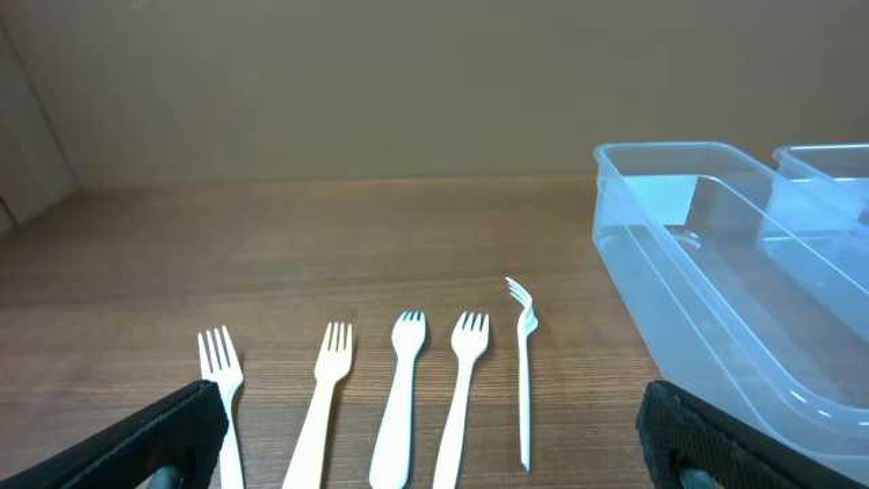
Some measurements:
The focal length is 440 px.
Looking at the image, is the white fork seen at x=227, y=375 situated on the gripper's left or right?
left
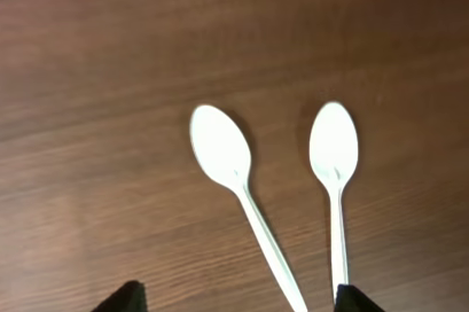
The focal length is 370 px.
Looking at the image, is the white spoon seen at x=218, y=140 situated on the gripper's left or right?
left
